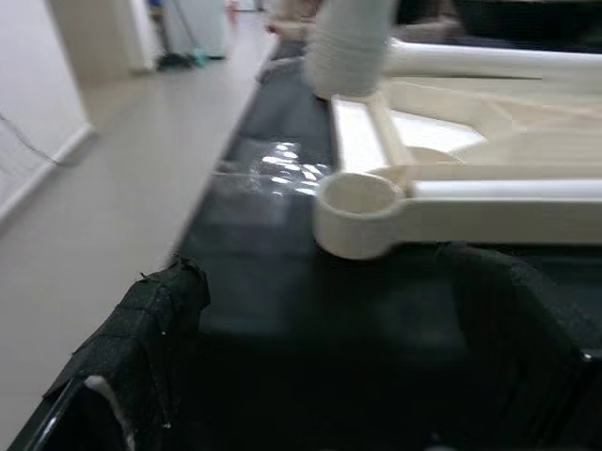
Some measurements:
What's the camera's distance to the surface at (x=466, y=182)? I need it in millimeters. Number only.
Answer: 273
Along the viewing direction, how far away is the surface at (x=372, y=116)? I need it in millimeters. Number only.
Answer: 394
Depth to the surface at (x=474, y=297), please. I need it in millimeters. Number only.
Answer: 87
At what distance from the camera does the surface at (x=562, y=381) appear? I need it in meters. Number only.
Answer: 0.06
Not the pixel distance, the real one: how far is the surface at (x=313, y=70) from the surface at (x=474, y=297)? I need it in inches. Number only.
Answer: 19
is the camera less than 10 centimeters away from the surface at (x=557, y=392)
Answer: Yes
